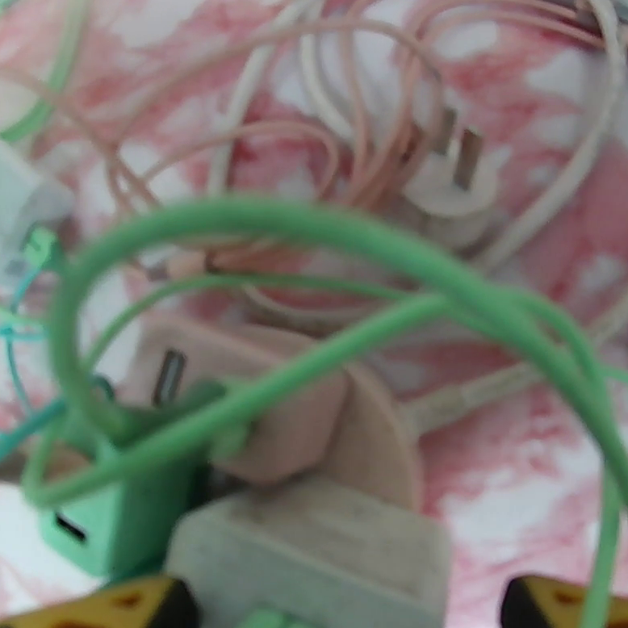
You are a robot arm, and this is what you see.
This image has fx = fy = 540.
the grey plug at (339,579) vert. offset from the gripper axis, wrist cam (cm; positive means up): 0.9
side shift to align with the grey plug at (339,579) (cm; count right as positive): -0.4
